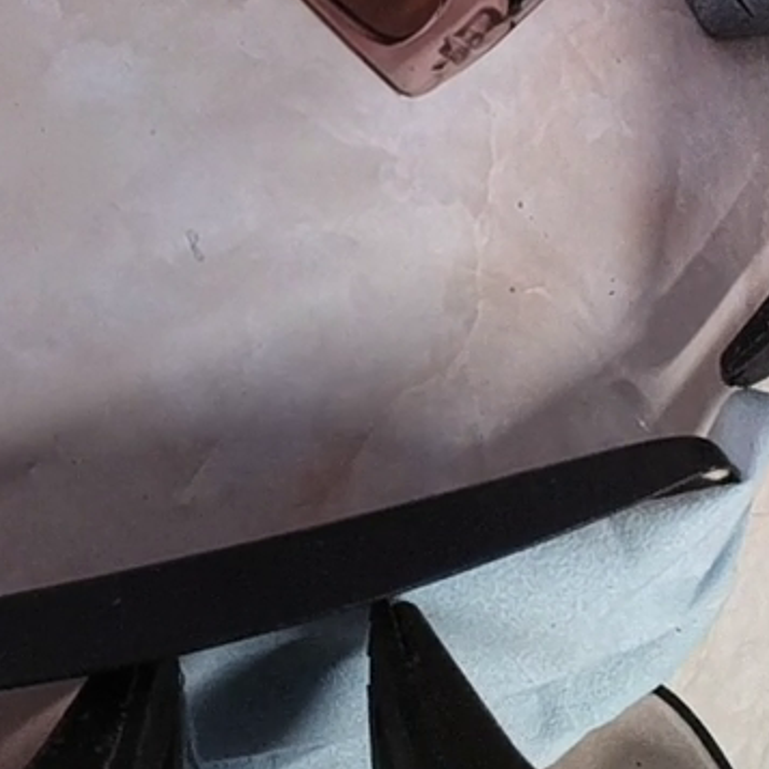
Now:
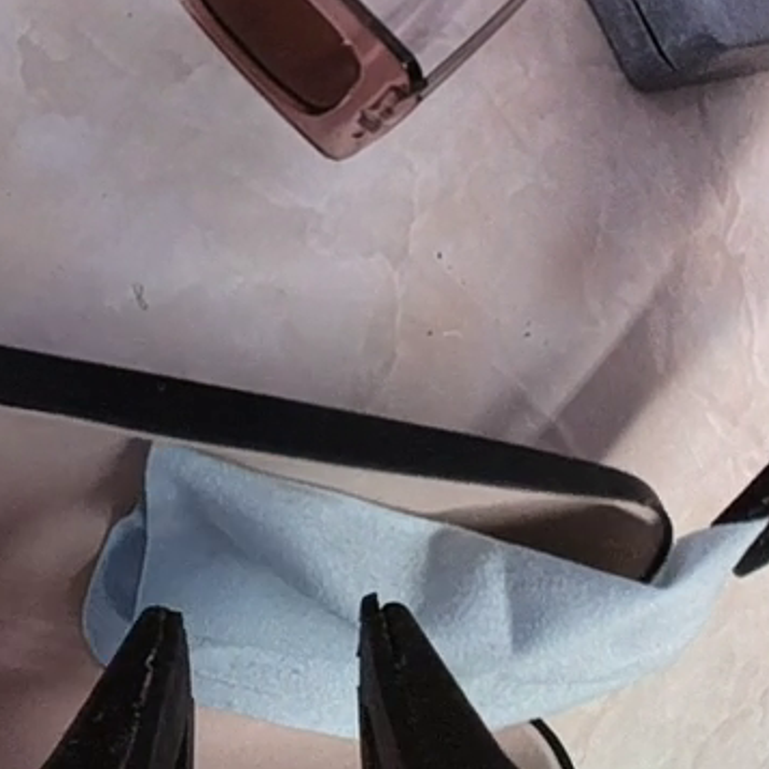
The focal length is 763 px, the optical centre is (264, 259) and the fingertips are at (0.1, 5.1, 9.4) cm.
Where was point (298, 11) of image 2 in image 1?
out of view
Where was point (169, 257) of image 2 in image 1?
[227, 201]
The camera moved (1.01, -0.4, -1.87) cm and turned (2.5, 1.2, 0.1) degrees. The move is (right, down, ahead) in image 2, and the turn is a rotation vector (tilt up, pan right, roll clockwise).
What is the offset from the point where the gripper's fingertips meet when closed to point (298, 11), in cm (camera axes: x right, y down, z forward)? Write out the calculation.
In image 1: out of view, so can't triangulate
Depth: about 14.3 cm
Right of the camera: about 0.6 cm
Down from the camera: about -4.8 cm
From the fingertips = (right, down, depth) - fingertips = (0.6, -4.8, 14.3) - (0.1, 5.1, 9.4) = (0.5, -9.9, 4.9) cm
Between the fingers? no
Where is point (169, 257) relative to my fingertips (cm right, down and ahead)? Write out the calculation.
In image 1: (227, 201)
Lens distortion: small
With the camera's turn undone = (227, 201) rotated by (-2.5, -1.2, -0.1) degrees = (211, 234)
Shift in x = 211 - 169 = 42 px
Pixels from centre = 211 - 264 = -53 px
Depth = (focal length * move right - pixels from centre * move ahead) / shift = (763 * 1.01 - (-53) * (-1.87)) / 42 = (770.63 - 99.11) / 42 = 671.52 / 42 = 16.0 cm
Right of the camera = (x - centre x) * depth / focal length = (169 - 264) * 16.0 / 763 = -2.0 cm
Down from the camera = (y - centre y) * depth / focal length = (257 - 259) * 16.0 / 763 = 0.0 cm
From the fingertips = (right, down, depth) - fingertips = (-2.0, 0.0, 16.0) - (0.1, 5.1, 9.4) = (-2.1, -5.1, 6.6) cm
Between the fingers? no
